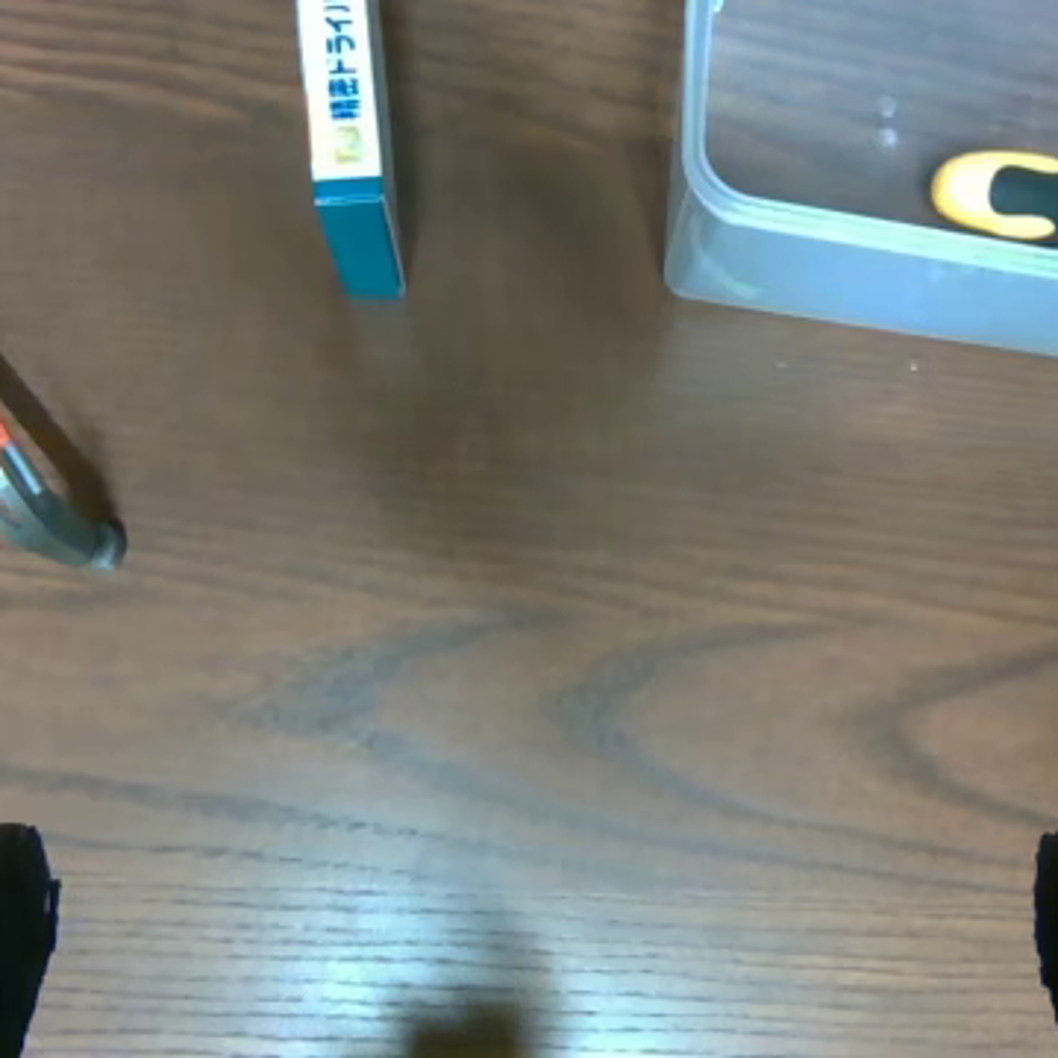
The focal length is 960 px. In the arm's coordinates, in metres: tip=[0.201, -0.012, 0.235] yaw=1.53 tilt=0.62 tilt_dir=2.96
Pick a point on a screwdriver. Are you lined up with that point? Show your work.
Screwdriver: at (1009, 192)
Where the gripper would land if it went straight down: (494, 728)
Error right in the image: about 0.181 m
Error up in the image: about 0.196 m
Image right, in the arm's axes = (cos(yaw), sin(yaw)) = (cos(1.53), sin(1.53)) = (0.041, 0.999)
Image up, in the arm's axes = (-sin(yaw), cos(yaw)) = (-0.999, 0.041)
Move = error right * image right + error up * image up = 0.181 * (0.041, 0.999) + 0.196 * (-0.999, 0.041) = (-0.188, 0.189) m
New position = tip + move = (0.201, -0.012) + (-0.188, 0.189) = (0.013, 0.177) m
Distance to move = sqrt((-0.188)^2 + 0.189^2) = 0.267 m
Lined up (within 0.02 m)? 0.267 >= 0.02, so no
